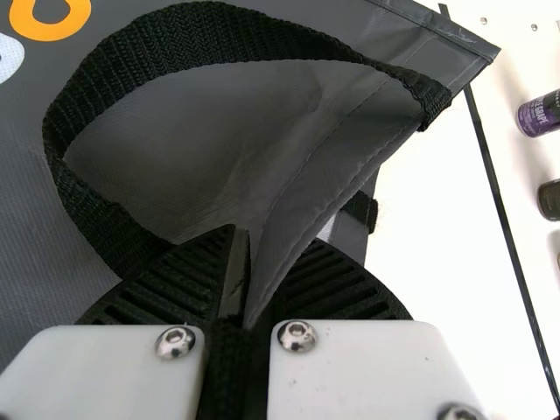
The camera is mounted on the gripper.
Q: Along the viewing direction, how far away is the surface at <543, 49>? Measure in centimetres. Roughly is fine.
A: 59 centimetres
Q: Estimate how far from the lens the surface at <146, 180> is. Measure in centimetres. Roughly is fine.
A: 19 centimetres
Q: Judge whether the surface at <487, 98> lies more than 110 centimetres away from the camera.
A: no
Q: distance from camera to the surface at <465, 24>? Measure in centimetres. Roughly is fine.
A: 52 centimetres
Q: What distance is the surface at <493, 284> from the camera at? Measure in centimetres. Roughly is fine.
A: 43 centimetres
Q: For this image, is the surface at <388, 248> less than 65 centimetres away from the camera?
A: yes
